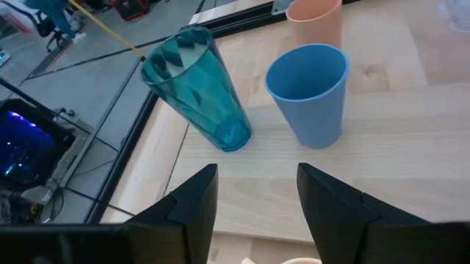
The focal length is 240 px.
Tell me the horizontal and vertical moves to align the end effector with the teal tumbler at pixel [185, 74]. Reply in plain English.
Aiming the tool tip at the teal tumbler at pixel [185, 74] without moving forward requires 0.060m left and 0.032m up.
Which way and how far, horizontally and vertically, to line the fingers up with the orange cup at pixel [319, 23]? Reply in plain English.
The lateral and vertical move bringing the gripper in line with the orange cup at pixel [319, 23] is 0.101m right and 0.089m up.
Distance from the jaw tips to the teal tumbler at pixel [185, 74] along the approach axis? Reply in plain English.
Along the gripper's pointing direction, the teal tumbler at pixel [185, 74] lies ahead of the fingertips by 0.136m.
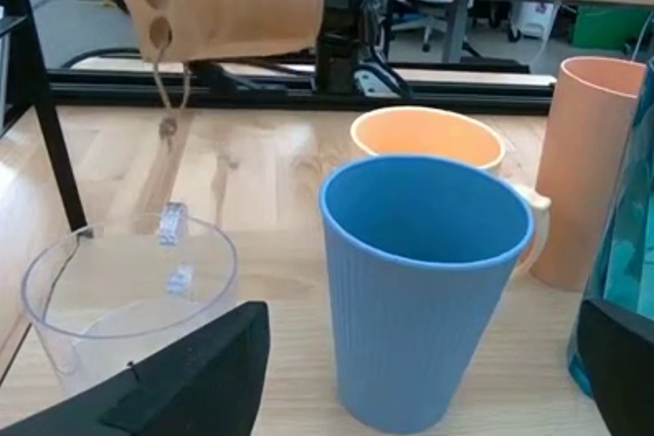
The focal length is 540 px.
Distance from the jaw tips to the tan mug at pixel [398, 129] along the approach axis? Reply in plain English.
Along the gripper's pointing direction, the tan mug at pixel [398, 129] lies ahead of the fingertips by 0.235m.
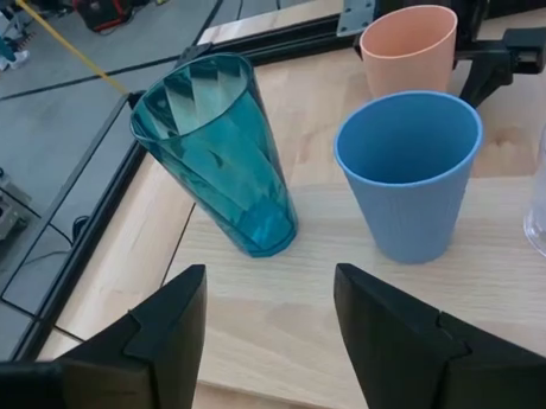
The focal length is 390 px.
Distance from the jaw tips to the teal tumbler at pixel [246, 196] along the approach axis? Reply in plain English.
Along the gripper's pointing direction, the teal tumbler at pixel [246, 196] lies ahead of the fingertips by 0.171m.
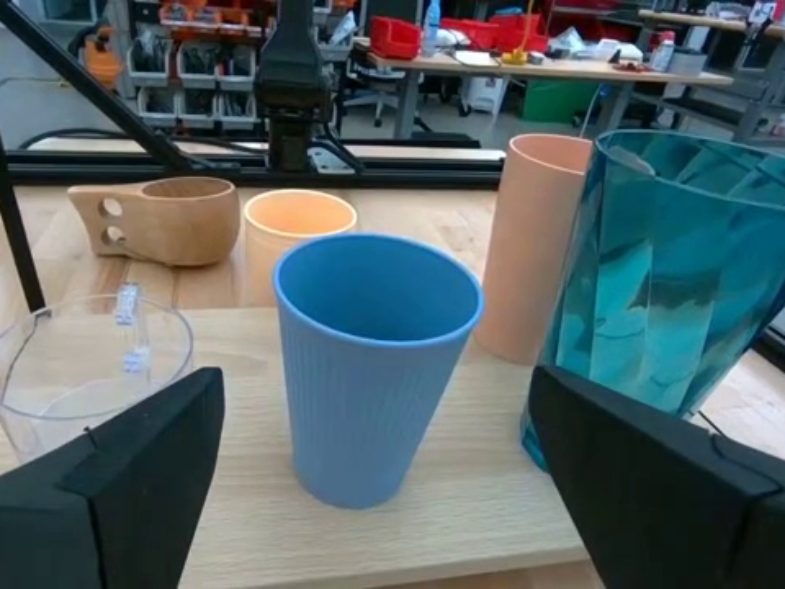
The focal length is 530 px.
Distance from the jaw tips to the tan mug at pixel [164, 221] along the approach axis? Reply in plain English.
Along the gripper's pointing direction, the tan mug at pixel [164, 221] lies ahead of the fingertips by 0.358m.
